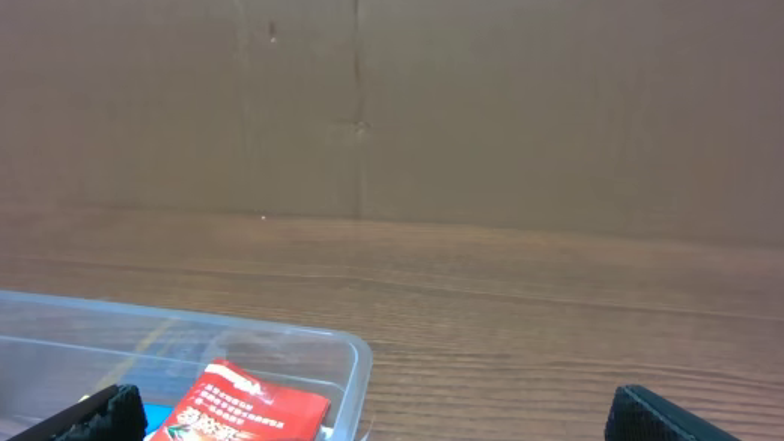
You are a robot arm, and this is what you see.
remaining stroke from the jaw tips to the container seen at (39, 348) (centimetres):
17.9
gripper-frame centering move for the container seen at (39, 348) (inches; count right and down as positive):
[-8.4, 4.9]
